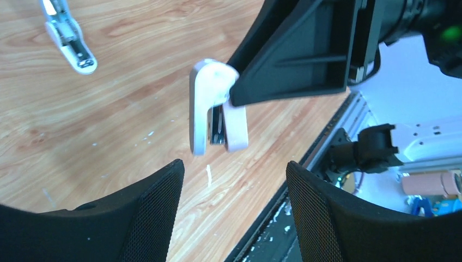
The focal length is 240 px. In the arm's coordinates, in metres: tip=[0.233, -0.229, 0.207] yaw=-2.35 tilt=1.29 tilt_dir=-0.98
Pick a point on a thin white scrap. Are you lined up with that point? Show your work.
Thin white scrap: at (207, 168)
Going straight down, the gripper lands at: (148, 190)
Error right in the image ≈ 0.086 m
Error up in the image ≈ 0.040 m
Image right, in the arm's axes = (cos(yaw), sin(yaw)) = (cos(-2.35), sin(-2.35)) = (-0.703, -0.711)
Image up, in the arm's axes = (-sin(yaw), cos(yaw)) = (0.711, -0.703)
Move = error right × image right + error up × image up = 0.086 × (-0.703, -0.711) + 0.040 × (0.711, -0.703) = (-0.032, -0.089) m
New position = tip + move = (0.233, -0.229) + (-0.032, -0.089) = (0.201, -0.318) m
Length of the move = √((-0.032)² + (-0.089)²) = 0.095 m
Lined up (within 0.02 m)? 0.095 ≥ 0.02, so no
